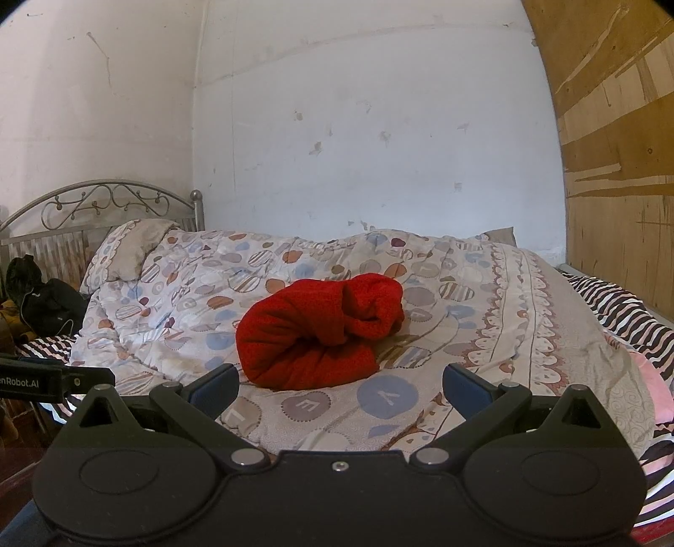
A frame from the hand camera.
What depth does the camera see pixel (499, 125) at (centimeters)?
131.6
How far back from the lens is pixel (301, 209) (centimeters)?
177.8
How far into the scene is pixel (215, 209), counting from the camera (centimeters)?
197.2
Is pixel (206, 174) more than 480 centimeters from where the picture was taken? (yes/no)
No
